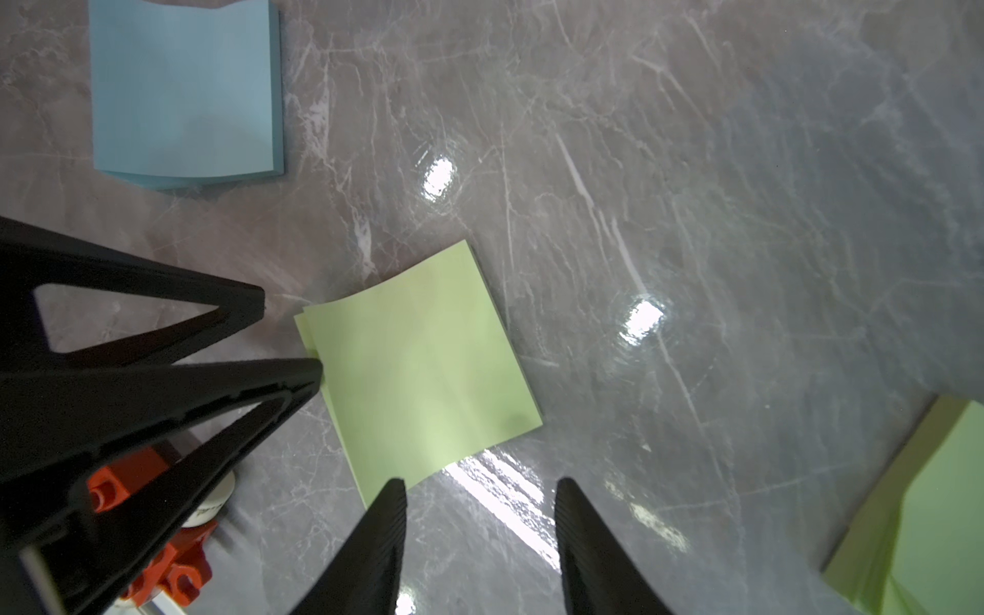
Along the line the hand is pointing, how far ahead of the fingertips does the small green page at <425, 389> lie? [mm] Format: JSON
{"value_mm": 54}
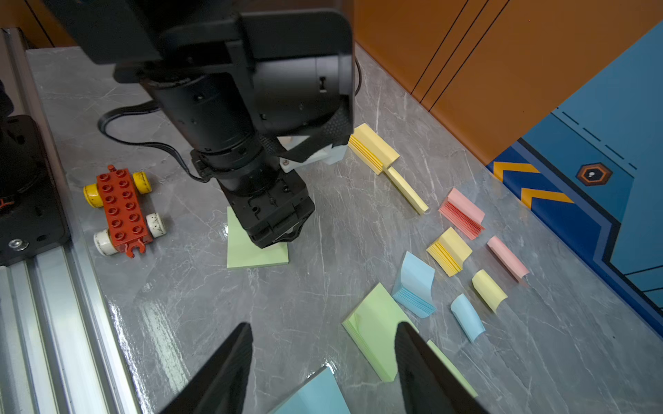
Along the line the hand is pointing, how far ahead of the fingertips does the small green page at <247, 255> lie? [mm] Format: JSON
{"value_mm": 183}
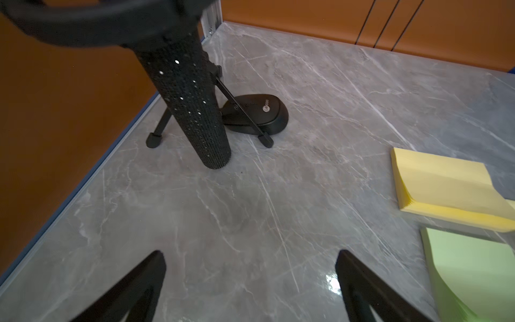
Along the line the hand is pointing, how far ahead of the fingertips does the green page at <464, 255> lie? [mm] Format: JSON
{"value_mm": 54}
